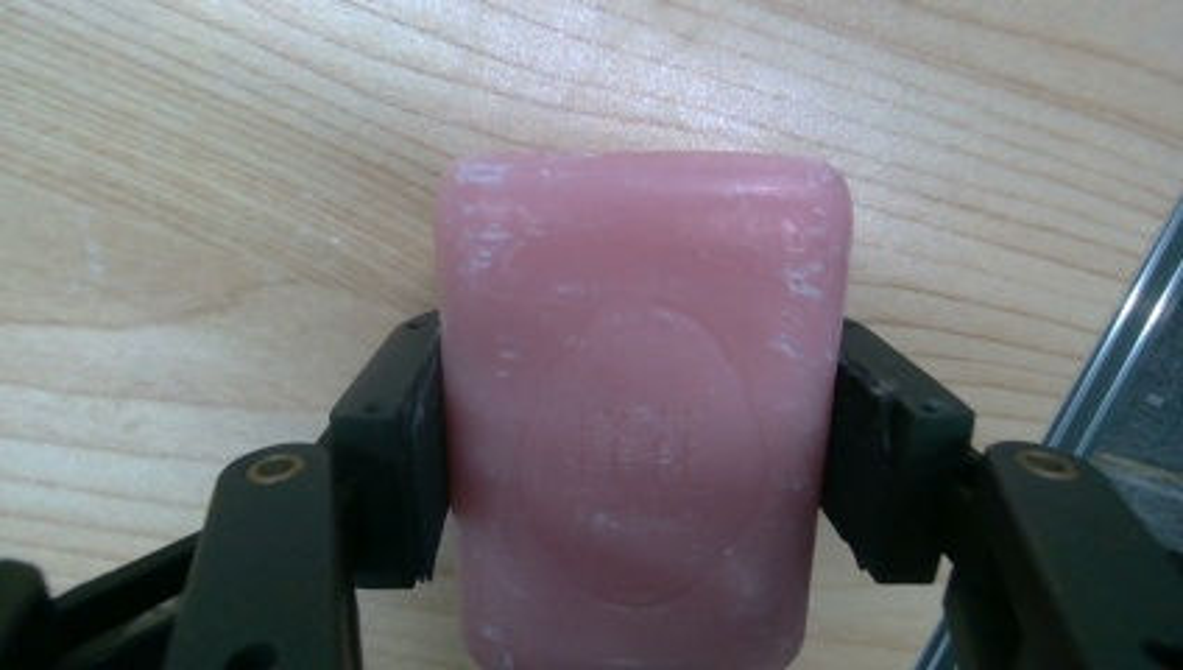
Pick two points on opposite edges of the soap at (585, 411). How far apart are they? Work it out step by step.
True span: about 4.8 cm
Opposite edges: (447, 411), (830, 411)
Span in the image = 830 - 447 = 383 px
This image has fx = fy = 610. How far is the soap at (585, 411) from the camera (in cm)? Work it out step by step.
Depth = focal length * true span / span in the image = 610 * 4.8 / 383 = 7.6 cm
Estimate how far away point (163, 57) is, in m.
0.092
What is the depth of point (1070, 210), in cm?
10.3
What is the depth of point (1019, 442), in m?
0.070
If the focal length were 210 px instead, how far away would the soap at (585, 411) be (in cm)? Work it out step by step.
Depth = focal length * true span / span in the image = 210 * 4.8 / 383 = 2.6 cm
